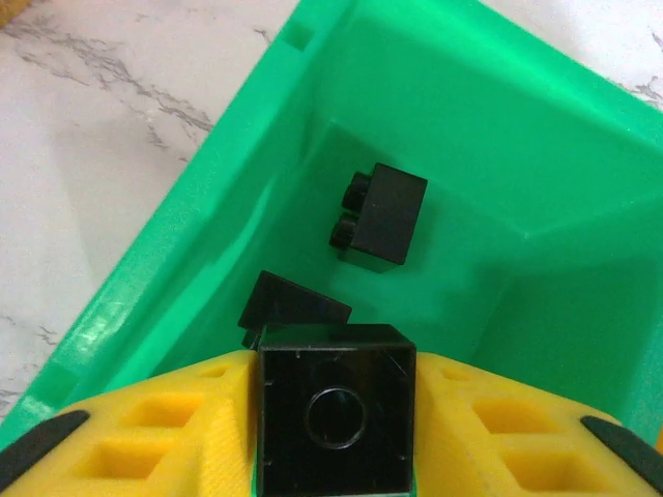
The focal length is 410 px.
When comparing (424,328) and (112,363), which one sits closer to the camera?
(112,363)

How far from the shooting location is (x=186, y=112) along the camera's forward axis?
0.17 metres

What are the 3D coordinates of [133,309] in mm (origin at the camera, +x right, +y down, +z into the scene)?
(-39, 12, 80)

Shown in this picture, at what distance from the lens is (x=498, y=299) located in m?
0.17

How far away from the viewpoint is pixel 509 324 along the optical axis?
150 millimetres

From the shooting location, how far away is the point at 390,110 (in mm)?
137

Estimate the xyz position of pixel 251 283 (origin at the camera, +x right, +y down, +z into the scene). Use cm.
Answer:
(-3.1, 1.4, 15.8)

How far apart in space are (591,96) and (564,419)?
80 mm

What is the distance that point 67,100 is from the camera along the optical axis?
0.538ft

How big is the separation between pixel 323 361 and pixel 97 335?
1.74 inches

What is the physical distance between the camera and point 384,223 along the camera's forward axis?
0.450ft

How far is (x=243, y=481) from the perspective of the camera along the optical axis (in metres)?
0.08

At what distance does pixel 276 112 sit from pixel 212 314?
0.09 metres

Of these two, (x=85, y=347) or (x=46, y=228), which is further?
(x=46, y=228)

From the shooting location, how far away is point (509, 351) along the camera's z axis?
0.14 meters

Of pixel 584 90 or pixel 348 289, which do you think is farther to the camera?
pixel 348 289

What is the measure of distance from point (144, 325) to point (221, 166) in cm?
3.9

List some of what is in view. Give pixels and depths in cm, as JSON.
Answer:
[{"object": "black lego", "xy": [337, 409], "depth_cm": 8.1}]
